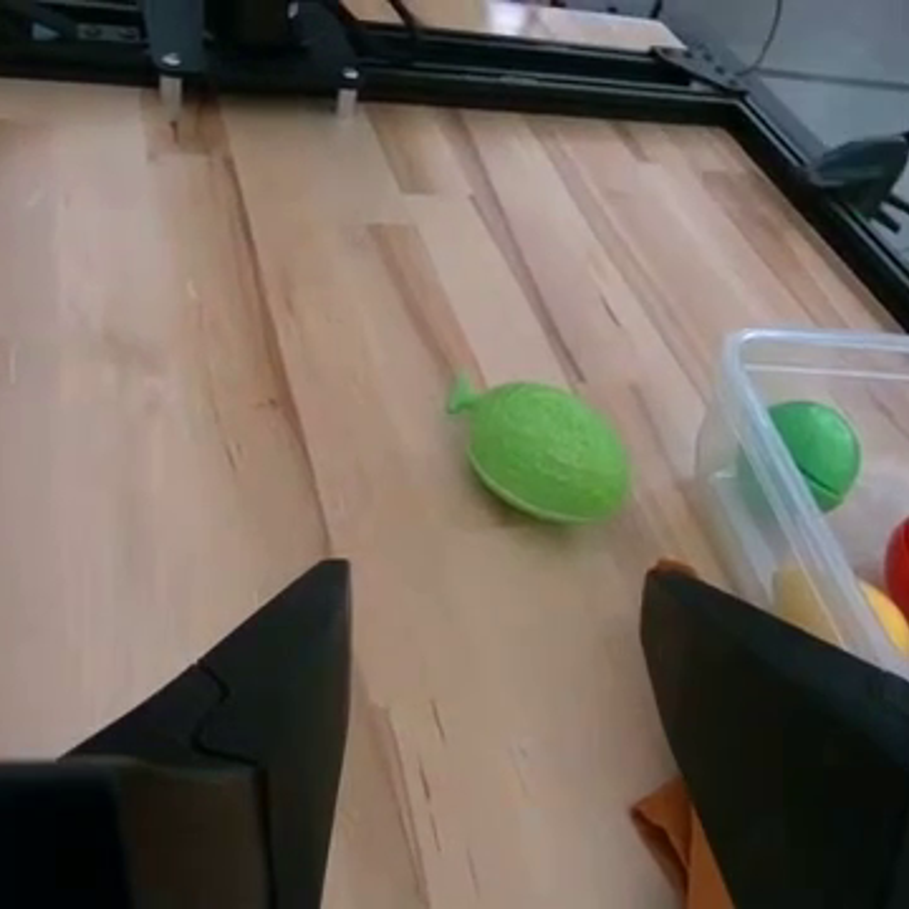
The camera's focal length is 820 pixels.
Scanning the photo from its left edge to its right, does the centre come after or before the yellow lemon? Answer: before
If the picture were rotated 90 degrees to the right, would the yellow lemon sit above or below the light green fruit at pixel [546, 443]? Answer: below
